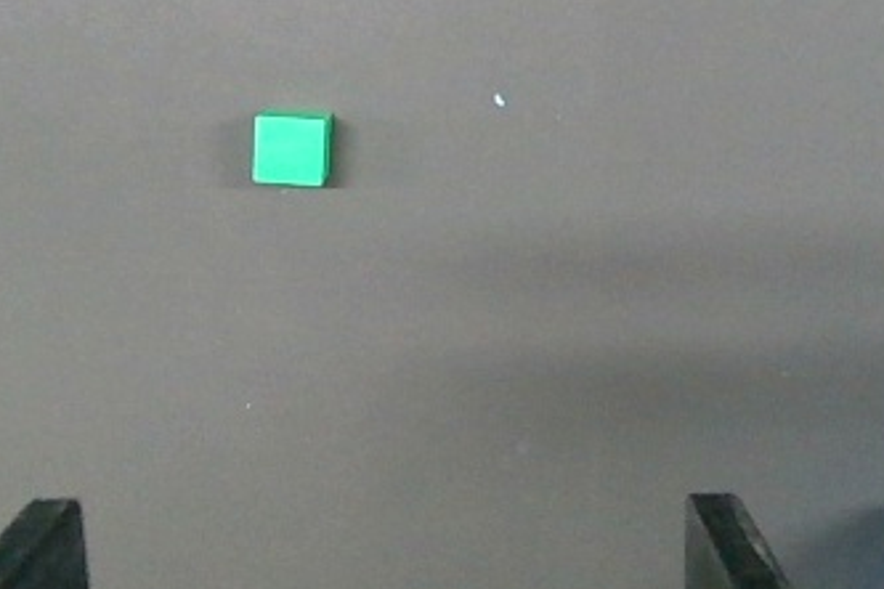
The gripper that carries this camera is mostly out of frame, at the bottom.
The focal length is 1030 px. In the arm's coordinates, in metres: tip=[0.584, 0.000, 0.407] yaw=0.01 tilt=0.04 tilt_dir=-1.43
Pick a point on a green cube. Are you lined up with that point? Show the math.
Green cube: at (293, 152)
Spot straight below the gripper: (432, 191)
Gap right in the picture ≈ -0.073 m
Gap up in the picture ≈ 0.026 m
Picture right, in the arm's axes = (cos(yaw), sin(yaw)) = (cos(0.01), sin(0.01)) = (1.000, 0.010)
Picture up, in the arm's axes = (-sin(yaw), cos(yaw)) = (-0.010, 1.000)
Move = gap right · picture right + gap up · picture up = -0.073 · (1.000, 0.010) + 0.026 · (-0.010, 1.000) = (-0.073, 0.025) m
New position = tip + move = (0.584, 0.000) + (-0.073, 0.025) = (0.511, 0.025) m
Length of the move = √((-0.073)² + 0.025²) = 0.077 m
Lined up (within 0.02 m)? 0.077 ≥ 0.02, so no
